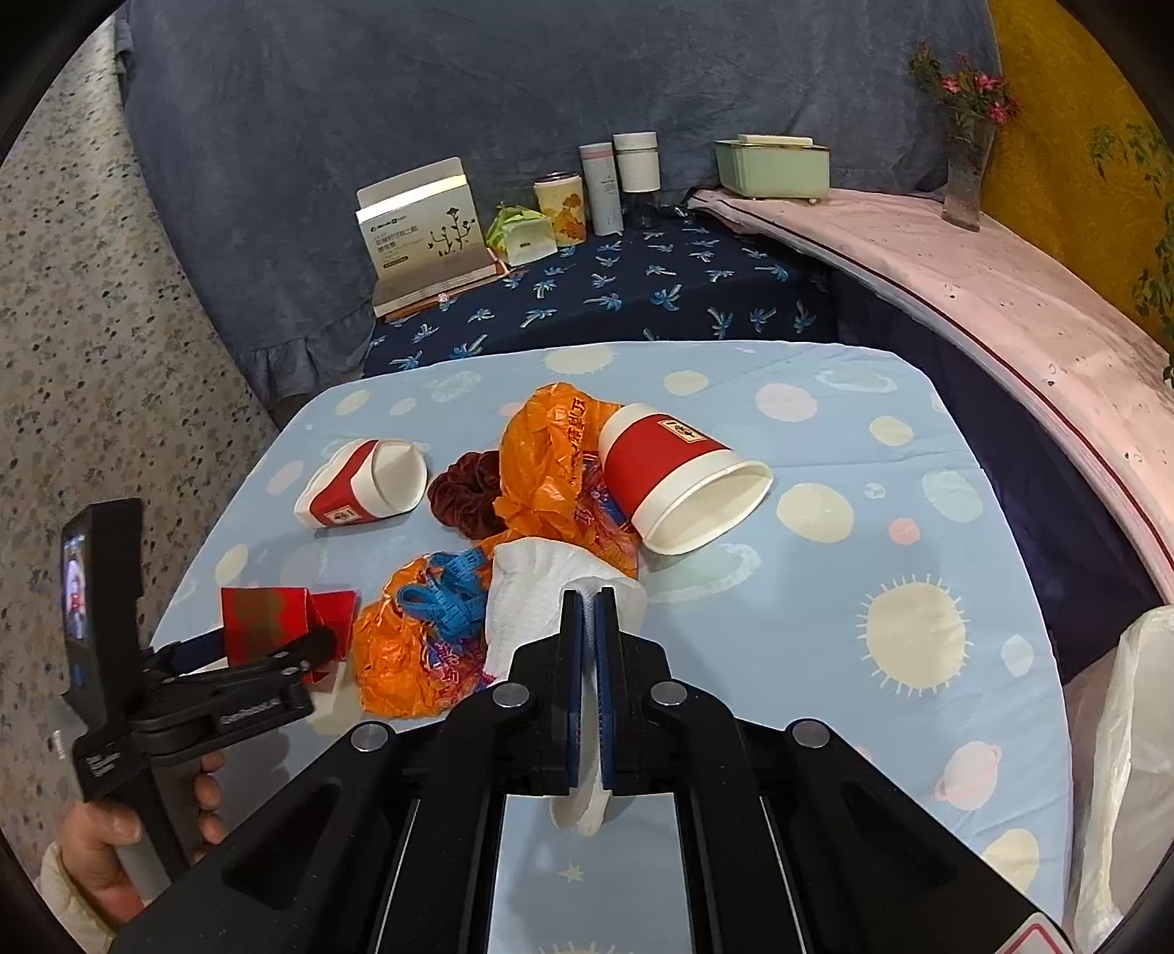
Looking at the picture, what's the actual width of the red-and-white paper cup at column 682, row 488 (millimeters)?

Around 89 mm.

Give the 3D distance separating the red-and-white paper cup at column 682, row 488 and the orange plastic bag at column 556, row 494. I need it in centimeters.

Around 6.2 cm.

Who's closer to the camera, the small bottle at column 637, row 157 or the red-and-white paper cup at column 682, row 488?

The red-and-white paper cup.

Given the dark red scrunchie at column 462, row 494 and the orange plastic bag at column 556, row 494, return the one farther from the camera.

The dark red scrunchie.

